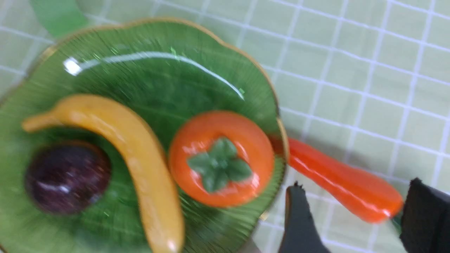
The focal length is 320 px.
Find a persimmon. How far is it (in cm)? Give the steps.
Location: (220, 152)
Opposite edges: (186, 123), (257, 195)
Apparent span = √((257 - 186)² + (195 - 123)²) = 101 px
Real span ≈ 7.8 cm
Distance = focal length × real span / apparent span = 320 × 7.8 / 101 = 24.7 cm
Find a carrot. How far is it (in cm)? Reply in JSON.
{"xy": [364, 193], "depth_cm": 25.9}
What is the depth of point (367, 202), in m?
0.258
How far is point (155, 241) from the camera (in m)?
0.247
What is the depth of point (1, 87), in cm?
30.2
